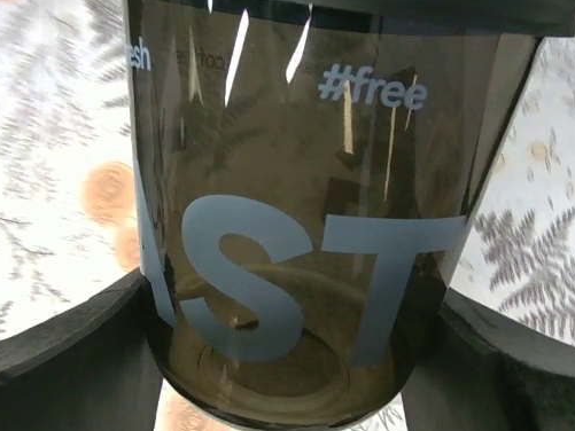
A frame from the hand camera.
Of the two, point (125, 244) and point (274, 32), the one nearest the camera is point (274, 32).
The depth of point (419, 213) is 84 mm.
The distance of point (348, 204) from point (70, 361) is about 50 mm.
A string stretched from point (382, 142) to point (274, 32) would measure 23 mm.
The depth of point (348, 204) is 81 mm.
